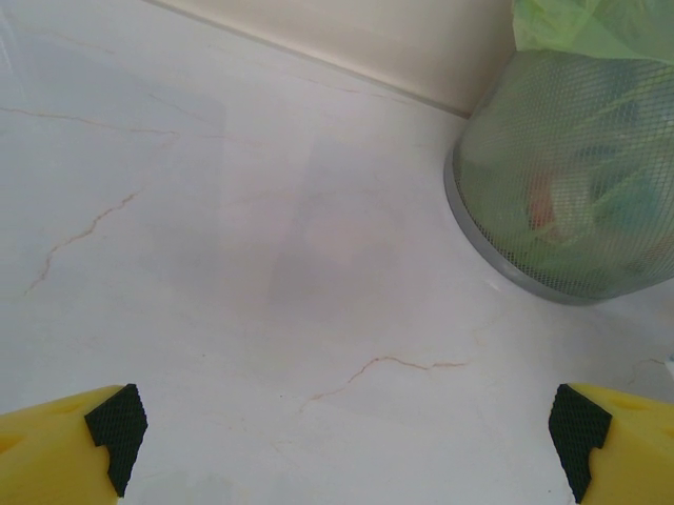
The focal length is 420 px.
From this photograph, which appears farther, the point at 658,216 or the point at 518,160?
the point at 518,160

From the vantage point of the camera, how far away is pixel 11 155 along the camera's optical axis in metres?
0.29

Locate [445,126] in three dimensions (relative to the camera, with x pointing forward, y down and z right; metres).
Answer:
(0.437, -0.133, 0.115)

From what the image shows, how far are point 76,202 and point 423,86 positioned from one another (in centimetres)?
36.2

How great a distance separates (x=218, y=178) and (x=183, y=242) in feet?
0.21

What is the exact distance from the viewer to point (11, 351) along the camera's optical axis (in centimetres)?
22.9

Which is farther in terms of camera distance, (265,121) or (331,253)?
(265,121)

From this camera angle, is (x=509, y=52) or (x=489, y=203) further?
(x=509, y=52)

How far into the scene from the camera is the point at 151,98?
0.35 m

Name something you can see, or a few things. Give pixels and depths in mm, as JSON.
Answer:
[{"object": "bin", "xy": [569, 200], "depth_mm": 275}]

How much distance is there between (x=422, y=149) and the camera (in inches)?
16.10

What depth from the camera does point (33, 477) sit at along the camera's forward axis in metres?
0.06

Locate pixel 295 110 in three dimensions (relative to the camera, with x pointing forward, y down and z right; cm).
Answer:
(38.8, -13.2, -4.0)

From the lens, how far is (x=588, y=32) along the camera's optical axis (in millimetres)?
219

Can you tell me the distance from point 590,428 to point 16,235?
31.6 centimetres

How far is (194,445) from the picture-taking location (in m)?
0.23

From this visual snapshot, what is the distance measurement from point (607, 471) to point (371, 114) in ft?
1.26

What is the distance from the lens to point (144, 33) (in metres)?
0.39
